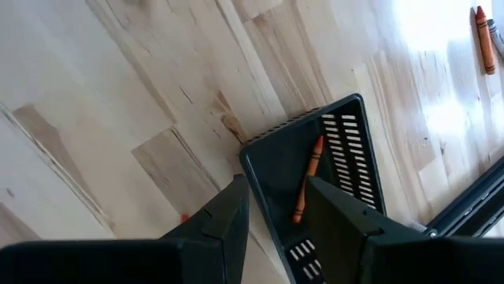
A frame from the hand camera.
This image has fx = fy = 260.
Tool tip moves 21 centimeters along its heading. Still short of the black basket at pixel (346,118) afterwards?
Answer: No
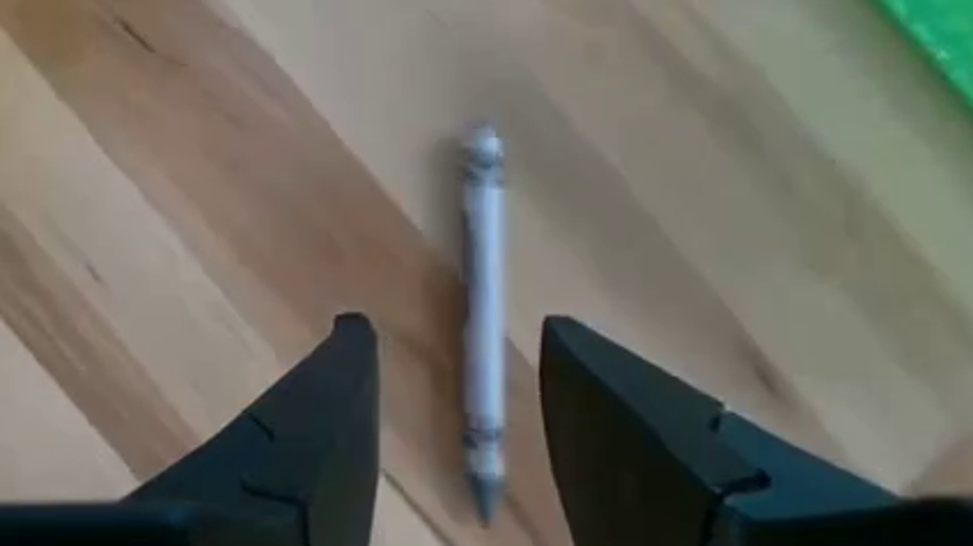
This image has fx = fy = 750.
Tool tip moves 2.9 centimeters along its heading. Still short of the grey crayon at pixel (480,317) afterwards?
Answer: Yes
